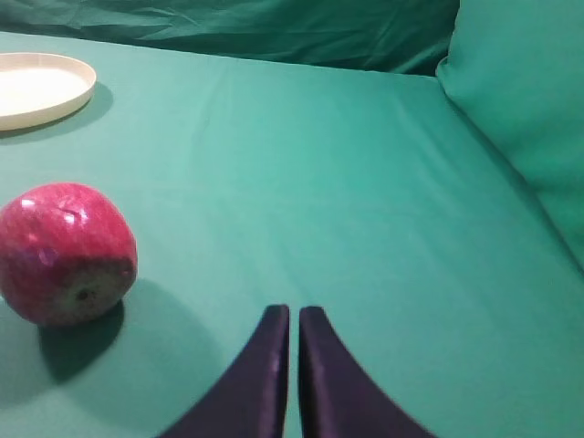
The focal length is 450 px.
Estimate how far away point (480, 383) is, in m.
0.263
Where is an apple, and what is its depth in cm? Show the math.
Location: (67, 244)
Endpoints: (68, 182), (68, 325)
Size in pixels = 325 - 182 = 143 px
Actual size: about 8.0 cm
Depth = focal length * actual size / size in pixels = 450 * 8.0 / 143 = 25.2 cm
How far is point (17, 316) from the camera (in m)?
0.277
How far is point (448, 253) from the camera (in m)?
0.353
